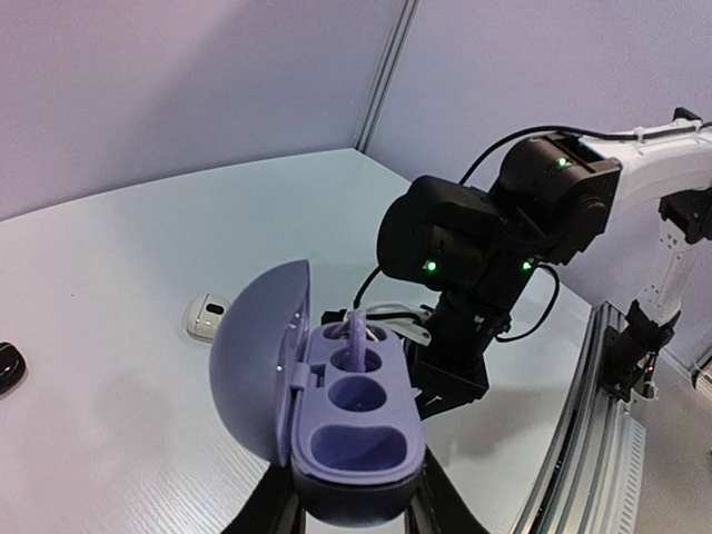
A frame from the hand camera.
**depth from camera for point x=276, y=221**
Maybe 58.3 cm.

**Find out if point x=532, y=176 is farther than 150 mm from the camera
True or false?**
true

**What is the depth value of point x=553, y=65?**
Its depth is about 64.3 cm.

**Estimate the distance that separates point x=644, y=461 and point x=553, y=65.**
It comes to 74.6 cm.

